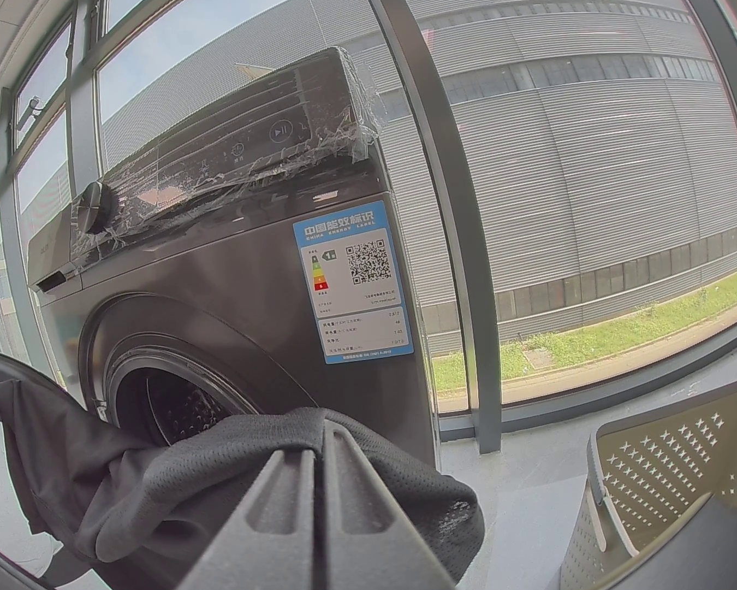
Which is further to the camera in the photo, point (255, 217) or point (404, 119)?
point (404, 119)

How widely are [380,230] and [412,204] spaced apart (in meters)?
0.641

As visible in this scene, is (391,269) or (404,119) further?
(404,119)

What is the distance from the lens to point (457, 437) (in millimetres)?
862

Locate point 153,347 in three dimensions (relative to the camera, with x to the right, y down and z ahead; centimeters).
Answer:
(-22.4, 6.1, 24.6)

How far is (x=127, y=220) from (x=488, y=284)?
2.306 ft

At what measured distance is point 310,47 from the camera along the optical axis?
0.702m

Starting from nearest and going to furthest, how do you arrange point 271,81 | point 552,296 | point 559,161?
point 271,81 < point 559,161 < point 552,296

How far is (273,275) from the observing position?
200mm

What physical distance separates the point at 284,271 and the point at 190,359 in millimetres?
144

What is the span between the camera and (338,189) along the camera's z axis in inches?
7.10

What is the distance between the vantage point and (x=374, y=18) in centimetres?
66.2

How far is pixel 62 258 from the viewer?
0.745 feet

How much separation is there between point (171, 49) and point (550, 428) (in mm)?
1965

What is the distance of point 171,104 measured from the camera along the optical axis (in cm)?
78.9

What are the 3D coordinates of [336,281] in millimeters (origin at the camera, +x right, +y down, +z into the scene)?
(-22, -10, 195)

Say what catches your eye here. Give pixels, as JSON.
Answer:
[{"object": "garment", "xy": [224, 489]}, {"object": "basket", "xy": [693, 478]}]

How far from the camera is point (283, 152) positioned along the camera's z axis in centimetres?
17.1
